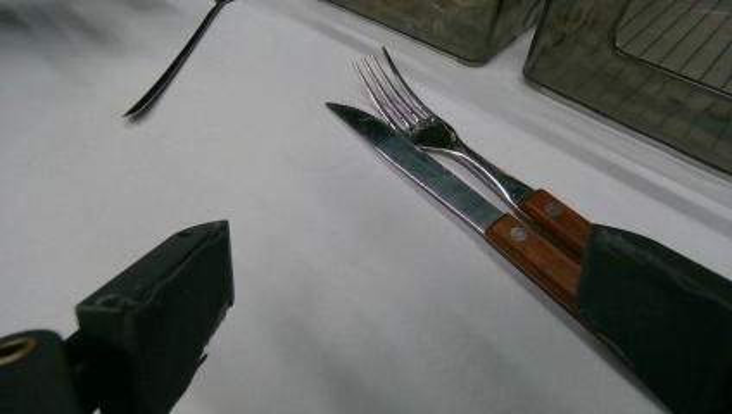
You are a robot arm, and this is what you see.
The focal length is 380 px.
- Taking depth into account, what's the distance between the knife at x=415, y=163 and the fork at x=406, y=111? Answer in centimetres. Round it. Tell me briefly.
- About 4 centimeters.
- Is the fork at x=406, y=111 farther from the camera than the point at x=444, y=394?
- Yes.
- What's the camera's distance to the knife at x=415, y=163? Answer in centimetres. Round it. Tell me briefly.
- Around 17 centimeters.
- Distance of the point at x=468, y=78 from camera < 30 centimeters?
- Yes.
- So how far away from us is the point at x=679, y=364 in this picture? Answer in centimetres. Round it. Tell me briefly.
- Maybe 6 centimeters.
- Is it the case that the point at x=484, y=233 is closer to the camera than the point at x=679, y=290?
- No.
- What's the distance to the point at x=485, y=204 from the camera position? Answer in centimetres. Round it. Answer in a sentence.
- It's about 15 centimeters away.
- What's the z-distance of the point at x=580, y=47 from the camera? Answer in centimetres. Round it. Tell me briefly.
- About 17 centimeters from the camera.
